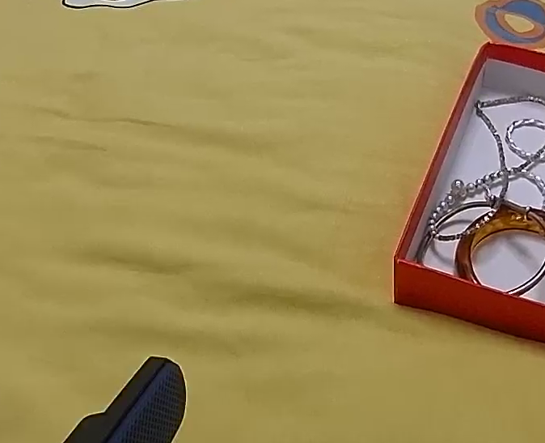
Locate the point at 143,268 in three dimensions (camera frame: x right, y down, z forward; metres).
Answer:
(-0.073, 0.026, 0.273)

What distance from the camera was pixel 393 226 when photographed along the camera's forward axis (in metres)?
0.26

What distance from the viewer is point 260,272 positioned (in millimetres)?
256

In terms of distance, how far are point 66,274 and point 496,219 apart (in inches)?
9.83

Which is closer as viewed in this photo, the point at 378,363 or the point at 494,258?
the point at 378,363

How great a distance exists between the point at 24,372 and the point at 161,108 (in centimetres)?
21.6

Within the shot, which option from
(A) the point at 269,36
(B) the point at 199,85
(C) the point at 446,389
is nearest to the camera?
(C) the point at 446,389

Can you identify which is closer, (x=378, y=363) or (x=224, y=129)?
(x=378, y=363)

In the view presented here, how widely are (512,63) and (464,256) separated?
0.17 m

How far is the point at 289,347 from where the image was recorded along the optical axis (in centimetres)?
22.5

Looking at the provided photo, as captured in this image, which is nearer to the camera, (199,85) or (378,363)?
(378,363)

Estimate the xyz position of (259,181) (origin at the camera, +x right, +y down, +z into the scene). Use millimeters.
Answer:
(-8, -24, 302)

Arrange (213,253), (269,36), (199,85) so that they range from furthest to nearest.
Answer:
(269,36) > (199,85) > (213,253)

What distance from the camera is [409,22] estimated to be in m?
0.40

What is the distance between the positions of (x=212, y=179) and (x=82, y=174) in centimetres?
10.4

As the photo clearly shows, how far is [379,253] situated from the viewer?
0.25 metres

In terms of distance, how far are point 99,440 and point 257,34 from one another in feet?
1.30

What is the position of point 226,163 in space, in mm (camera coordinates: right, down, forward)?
(-30, -36, 317)

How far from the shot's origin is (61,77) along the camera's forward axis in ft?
1.44

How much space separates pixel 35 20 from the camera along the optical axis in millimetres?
570

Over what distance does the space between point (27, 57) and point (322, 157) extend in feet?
1.28

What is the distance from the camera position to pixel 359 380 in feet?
0.68

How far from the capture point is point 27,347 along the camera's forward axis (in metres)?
0.25
